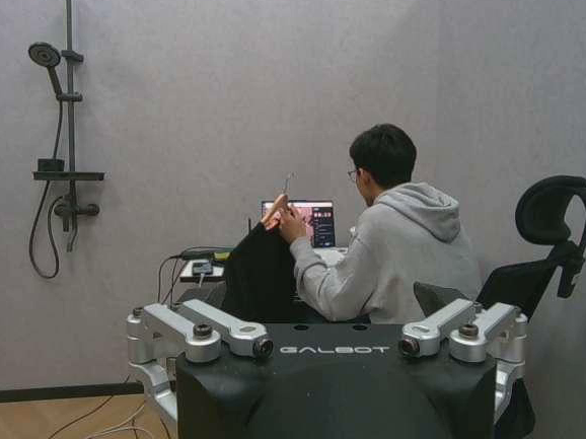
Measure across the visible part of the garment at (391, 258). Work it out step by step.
True size ~ 50.2 cm
Edge pixels: (297, 290), (464, 234)
Size in pixels = sqrt((464 - 297)**2 + (290 - 234)**2) = 176 px
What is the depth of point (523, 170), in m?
1.432
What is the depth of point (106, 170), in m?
1.900
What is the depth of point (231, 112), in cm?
195.7
